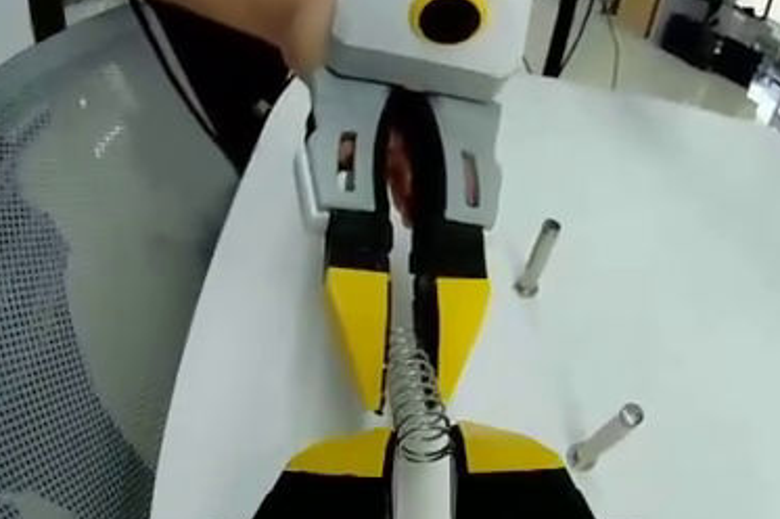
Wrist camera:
Pushing the metal pin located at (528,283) to the spring moves it, in depth from the camera, closer
Considering only the image's vertical axis, the way the spring lies from the metal pin is down.
To sit at the horizontal centre of the frame, the metal pin should move left.
